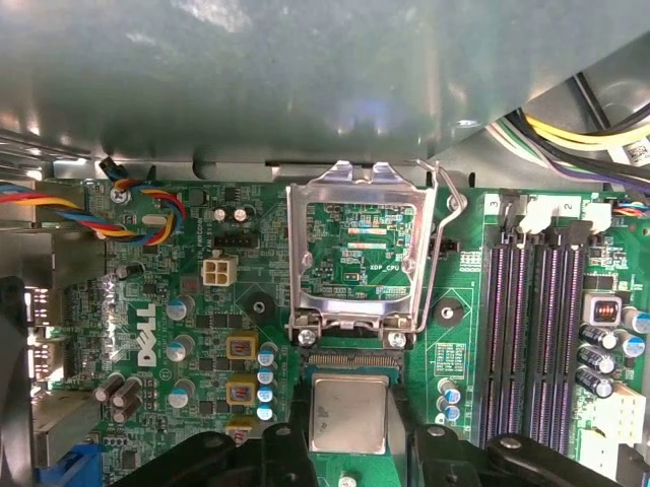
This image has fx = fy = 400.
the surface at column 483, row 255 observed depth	16 cm
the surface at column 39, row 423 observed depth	14 cm
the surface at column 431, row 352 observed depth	16 cm
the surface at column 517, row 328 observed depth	15 cm
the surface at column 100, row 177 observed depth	16 cm
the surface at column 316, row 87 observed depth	6 cm
